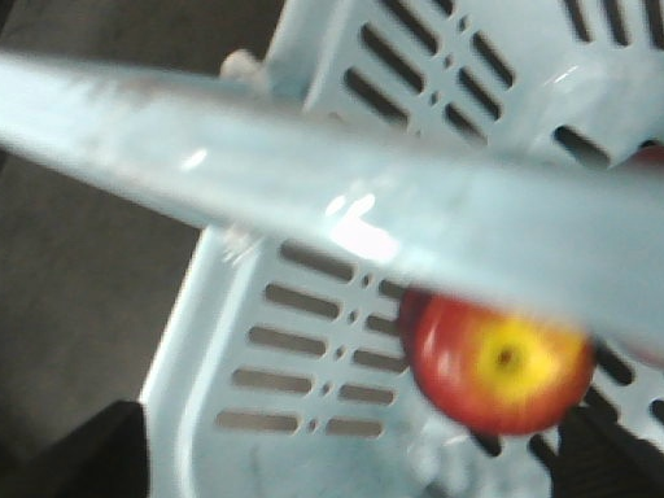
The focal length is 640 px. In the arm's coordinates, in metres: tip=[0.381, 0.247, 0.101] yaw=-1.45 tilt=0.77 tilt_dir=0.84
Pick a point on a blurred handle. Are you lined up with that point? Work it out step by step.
Blurred handle: pixel (371, 193)
Where the gripper would land if lowered straight down: (554, 434)
Gap right in the image ~ 0.021 m (as if seen from straight overhead; perspective puts the point's pixel left of the landing spot)
Gap up in the image ~ 0.037 m
Image right, in the arm's axes = (cos(yaw), sin(yaw)) = (cos(-1.45), sin(-1.45)) = (0.121, -0.993)
Image up, in the arm's axes = (-sin(yaw), cos(yaw)) = (0.993, 0.121)
Move = gap right * image right + gap up * image up = 0.021 * (0.121, -0.993) + 0.037 * (0.993, 0.121) = (0.039, -0.016) m
Goal = tip + move = (0.381, 0.247) + (0.039, -0.016) = (0.420, 0.231) m
Length of the move = sqrt(0.039**2 + (-0.016)**2) = 0.042 m
Lined up (within 0.02 m)? 0.042 >= 0.02, so no
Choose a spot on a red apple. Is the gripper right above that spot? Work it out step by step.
Red apple: pixel (498, 366)
Where the gripper would land if lowered straight down: (554, 434)
Gap right in the image ~ -0.013 m
Gap up in the image ~ 0.023 m
Image right, in the arm's axes = (cos(yaw), sin(yaw)) = (cos(-1.45), sin(-1.45)) = (0.121, -0.993)
Image up, in the arm's axes = (-sin(yaw), cos(yaw)) = (0.993, 0.121)
Move = gap right * image right + gap up * image up = -0.013 * (0.121, -0.993) + 0.023 * (0.993, 0.121) = (0.021, 0.016) m
Goal = tip + move = (0.381, 0.247) + (0.021, 0.016) = (0.402, 0.263) m
Length of the move = sqrt(0.021**2 + 0.016**2) = 0.026 m
Lined up (within 0.02 m)? 0.026 >= 0.02, so no
